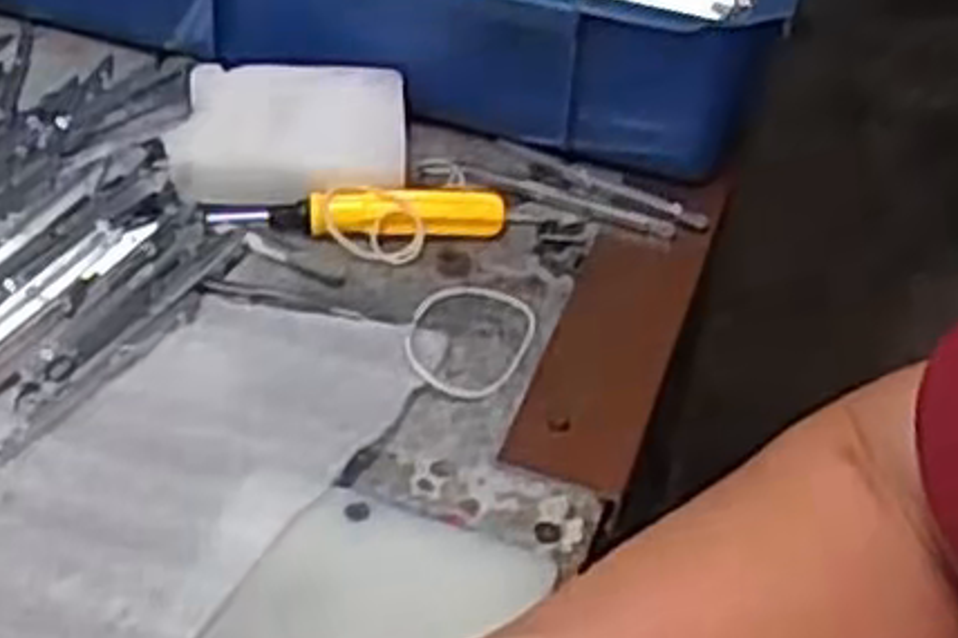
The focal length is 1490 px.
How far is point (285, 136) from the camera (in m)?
0.543
